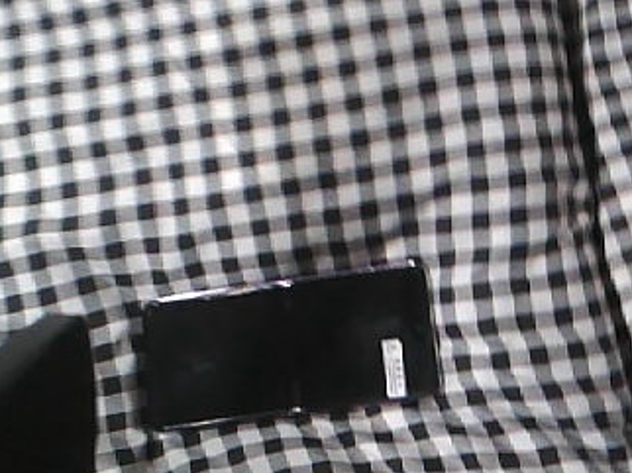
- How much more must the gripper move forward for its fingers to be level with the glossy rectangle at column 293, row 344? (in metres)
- Around 0.372 metres forward.
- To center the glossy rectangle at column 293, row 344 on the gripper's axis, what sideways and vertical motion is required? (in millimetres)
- It's 88 millimetres left and 233 millimetres down.
